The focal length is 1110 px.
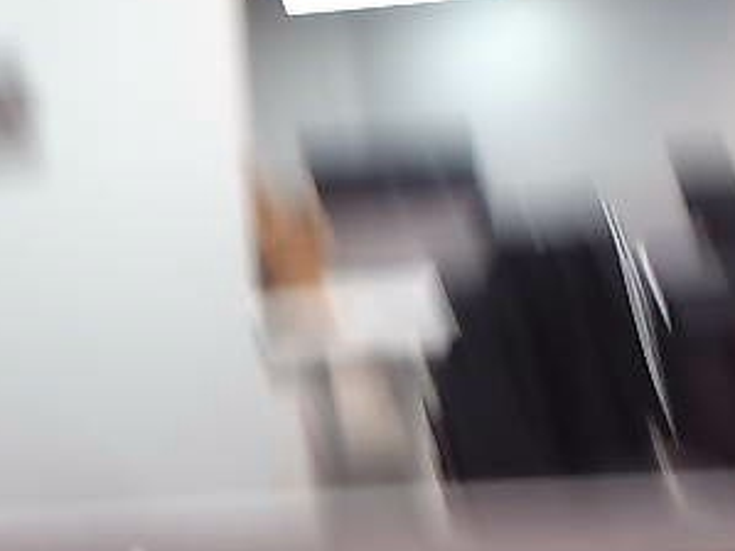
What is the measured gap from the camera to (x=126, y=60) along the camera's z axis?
7.616ft

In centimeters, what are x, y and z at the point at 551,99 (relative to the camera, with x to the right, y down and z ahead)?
(61.0, -58.4, 371.9)

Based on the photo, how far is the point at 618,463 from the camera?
265.1 centimetres

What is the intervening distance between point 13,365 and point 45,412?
4.60 inches

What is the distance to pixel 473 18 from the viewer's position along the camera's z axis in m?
3.743

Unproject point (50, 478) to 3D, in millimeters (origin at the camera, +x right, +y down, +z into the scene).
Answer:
(-645, 411, 2279)

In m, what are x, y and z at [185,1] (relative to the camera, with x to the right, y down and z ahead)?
(-0.389, -0.588, 2.331)

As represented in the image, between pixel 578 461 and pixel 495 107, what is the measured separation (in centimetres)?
148.4

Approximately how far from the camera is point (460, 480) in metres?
2.600

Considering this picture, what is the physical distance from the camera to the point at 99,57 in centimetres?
230.1

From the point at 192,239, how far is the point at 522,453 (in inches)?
35.34

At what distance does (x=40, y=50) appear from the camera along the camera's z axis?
7.390 feet

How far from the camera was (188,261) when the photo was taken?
2409mm

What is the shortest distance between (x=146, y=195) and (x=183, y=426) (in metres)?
0.501

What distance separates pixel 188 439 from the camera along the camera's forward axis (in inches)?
95.12

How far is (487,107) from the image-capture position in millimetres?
3754
